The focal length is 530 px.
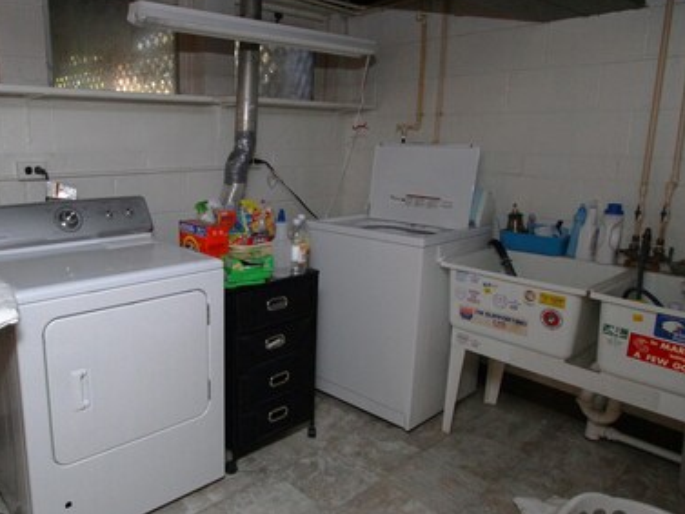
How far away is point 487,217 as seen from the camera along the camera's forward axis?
117 inches

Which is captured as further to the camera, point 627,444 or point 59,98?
point 627,444

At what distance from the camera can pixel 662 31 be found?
2530 mm

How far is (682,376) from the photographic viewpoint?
1958mm

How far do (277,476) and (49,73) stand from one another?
81.7 inches

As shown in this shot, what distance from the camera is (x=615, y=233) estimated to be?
2587mm

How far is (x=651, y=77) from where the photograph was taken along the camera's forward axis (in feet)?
8.48

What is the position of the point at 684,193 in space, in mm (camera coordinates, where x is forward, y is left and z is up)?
(2565, -1425, 276)

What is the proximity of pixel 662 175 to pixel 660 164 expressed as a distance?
0.16 feet

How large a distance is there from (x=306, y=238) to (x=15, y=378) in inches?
53.6

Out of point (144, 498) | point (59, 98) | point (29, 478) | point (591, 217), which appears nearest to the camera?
point (29, 478)

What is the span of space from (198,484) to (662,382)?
168 cm

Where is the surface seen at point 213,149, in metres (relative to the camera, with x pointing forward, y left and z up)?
(2.88, 0.73, 0.60)

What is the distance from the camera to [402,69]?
132 inches

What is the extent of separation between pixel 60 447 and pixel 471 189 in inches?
86.2

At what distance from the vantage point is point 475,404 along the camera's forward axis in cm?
301

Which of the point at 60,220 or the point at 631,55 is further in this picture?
the point at 631,55

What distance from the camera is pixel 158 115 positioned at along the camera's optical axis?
8.58 ft

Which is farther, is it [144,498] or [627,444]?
[627,444]

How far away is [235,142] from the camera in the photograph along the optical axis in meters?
2.83

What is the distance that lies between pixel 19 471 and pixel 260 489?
0.92 metres

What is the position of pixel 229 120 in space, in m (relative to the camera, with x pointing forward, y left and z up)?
(2.92, 0.64, 0.77)

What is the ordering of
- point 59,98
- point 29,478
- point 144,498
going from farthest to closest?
point 59,98, point 144,498, point 29,478
